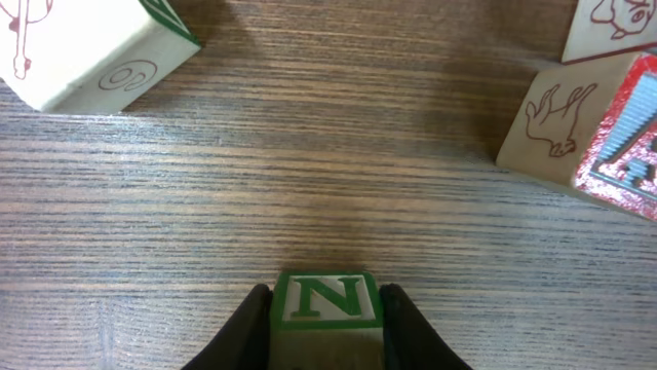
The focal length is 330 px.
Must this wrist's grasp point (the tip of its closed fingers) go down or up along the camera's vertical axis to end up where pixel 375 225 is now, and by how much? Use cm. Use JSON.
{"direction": "up", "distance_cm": 2.1}

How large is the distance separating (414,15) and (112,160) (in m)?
0.097

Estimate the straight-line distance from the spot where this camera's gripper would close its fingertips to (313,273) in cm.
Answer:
1.1

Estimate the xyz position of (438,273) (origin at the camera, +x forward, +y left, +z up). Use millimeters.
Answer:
(108, -35, -29)

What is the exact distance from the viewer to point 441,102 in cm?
9.8

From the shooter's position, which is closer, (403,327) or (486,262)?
(403,327)

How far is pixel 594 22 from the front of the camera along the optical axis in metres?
0.089

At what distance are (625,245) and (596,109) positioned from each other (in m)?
0.066

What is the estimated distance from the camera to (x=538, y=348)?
11.5 cm

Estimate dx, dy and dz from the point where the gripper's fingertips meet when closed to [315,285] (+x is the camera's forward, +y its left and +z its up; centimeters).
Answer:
(0.0, 0.3, 0.5)

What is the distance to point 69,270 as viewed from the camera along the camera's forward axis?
0.105 m

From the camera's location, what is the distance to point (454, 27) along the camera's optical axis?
0.094 m

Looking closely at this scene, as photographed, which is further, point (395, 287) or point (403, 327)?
point (395, 287)

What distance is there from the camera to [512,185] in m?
0.103

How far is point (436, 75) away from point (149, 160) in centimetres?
8.8

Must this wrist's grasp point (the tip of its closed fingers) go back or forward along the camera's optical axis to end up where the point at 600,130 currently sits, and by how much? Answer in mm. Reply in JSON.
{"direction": "back", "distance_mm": 26}

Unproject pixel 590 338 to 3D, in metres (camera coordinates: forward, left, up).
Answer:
(0.115, -0.091, -0.053)

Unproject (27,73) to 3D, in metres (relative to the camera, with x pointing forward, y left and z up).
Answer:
(0.066, 0.061, 0.022)

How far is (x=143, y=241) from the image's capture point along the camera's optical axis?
0.338ft

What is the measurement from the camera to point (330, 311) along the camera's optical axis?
0.275ft

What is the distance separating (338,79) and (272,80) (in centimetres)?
1.9

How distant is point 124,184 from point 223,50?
0.163 feet

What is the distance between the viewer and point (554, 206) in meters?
0.105

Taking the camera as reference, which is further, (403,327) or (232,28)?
(232,28)

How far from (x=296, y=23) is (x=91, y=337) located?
0.393 ft
